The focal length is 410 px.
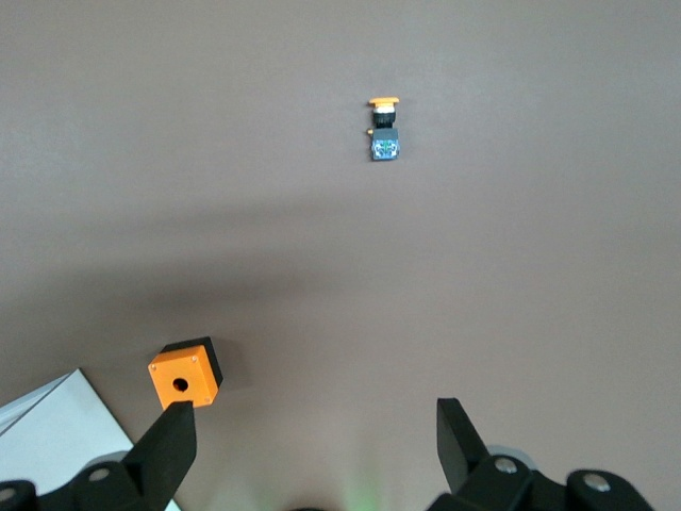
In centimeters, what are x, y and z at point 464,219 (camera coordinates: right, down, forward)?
(17.4, -5.4, 59.1)

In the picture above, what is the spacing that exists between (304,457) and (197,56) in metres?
0.63

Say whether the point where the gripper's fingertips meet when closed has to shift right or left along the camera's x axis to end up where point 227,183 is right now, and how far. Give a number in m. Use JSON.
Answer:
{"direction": "left", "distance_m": 0.150}

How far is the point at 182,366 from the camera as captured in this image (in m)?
0.57

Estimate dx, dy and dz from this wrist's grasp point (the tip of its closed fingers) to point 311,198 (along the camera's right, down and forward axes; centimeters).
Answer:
(-3.4, -14.2, 41.5)

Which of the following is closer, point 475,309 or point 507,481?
point 507,481

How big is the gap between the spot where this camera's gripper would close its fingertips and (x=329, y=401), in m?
0.53

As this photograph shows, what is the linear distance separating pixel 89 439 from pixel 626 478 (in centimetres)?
87.4

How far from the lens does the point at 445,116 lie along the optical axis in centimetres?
55.5

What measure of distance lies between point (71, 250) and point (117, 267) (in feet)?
0.22

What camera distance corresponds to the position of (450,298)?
0.62m

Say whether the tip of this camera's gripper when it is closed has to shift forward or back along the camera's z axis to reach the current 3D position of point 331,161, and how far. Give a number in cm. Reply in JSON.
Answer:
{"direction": "forward", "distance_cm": 40.3}

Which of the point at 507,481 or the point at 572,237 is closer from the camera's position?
the point at 507,481

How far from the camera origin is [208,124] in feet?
1.81

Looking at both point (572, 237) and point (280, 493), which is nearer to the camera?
point (572, 237)

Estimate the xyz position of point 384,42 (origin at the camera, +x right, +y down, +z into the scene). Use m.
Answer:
(0.054, -0.279, 0.531)

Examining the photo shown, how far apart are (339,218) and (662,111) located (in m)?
0.47

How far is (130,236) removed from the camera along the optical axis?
0.59m

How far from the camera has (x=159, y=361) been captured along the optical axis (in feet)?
1.89

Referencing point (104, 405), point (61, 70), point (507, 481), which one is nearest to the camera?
point (507, 481)

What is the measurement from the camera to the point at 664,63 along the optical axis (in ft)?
1.78

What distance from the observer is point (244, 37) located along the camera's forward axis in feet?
1.73

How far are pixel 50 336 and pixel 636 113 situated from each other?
0.91 m

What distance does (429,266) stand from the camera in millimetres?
607

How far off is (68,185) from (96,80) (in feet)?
0.49

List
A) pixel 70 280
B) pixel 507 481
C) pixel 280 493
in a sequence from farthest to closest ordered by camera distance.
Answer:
pixel 280 493
pixel 70 280
pixel 507 481

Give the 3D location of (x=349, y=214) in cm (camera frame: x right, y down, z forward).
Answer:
(0.9, -6.0, 58.6)
